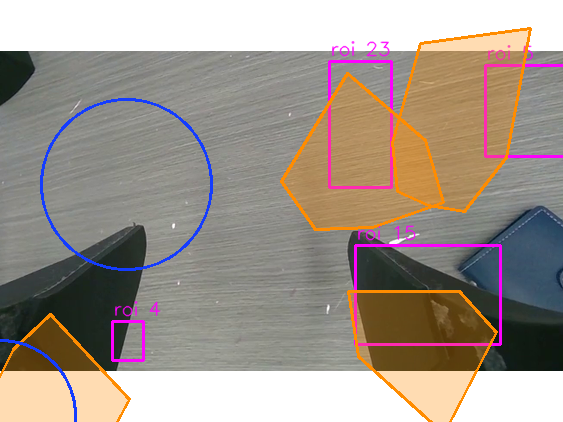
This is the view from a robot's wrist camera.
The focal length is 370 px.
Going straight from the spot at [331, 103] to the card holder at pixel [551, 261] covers 8.7 inches.
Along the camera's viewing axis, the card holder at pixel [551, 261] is 11.2 inches out.
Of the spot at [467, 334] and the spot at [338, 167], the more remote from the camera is the spot at [338, 167].
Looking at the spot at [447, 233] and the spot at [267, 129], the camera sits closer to the spot at [447, 233].
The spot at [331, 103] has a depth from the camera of 14.7 inches.
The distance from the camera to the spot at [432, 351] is 3.4 inches.
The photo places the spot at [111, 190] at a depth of 17.2 inches.
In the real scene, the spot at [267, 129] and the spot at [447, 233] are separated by 7.7 inches, point to point.
